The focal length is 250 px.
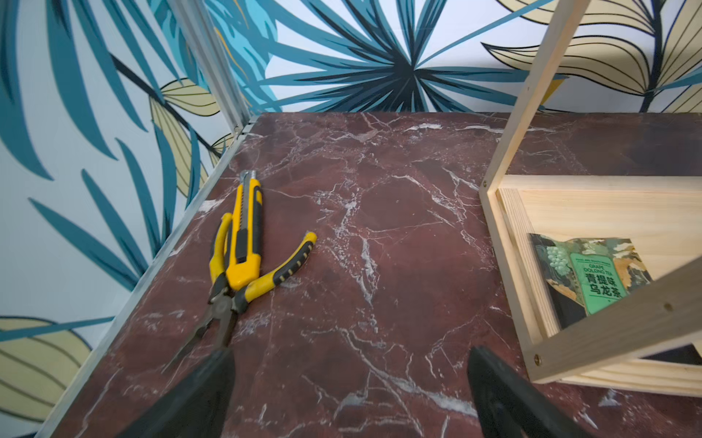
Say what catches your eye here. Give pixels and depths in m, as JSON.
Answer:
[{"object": "yellow-handled pliers", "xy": [291, 264], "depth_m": 0.237}, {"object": "yellow utility knife", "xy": [249, 227], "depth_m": 0.264}]

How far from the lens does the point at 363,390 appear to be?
0.606 ft

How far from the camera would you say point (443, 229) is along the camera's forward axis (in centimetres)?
26.3

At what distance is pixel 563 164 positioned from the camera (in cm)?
30.3

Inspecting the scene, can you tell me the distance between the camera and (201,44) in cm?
37.4

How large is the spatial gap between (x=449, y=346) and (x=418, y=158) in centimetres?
22.0

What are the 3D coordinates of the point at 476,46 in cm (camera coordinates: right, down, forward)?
(17.9, -22.8, 34.7)

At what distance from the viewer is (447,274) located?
0.232m

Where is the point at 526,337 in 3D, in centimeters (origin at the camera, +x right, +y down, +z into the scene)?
(13.3, 8.4, 18.5)

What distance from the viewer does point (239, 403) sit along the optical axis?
0.612 ft

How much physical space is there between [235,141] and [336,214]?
0.841 ft

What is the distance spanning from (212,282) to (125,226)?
15.7 centimetres

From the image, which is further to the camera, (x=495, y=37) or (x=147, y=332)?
(x=495, y=37)

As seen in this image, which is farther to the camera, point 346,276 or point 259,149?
point 259,149

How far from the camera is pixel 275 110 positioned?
0.464 m

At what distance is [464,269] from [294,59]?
38.2 centimetres

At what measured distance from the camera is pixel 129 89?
293 millimetres
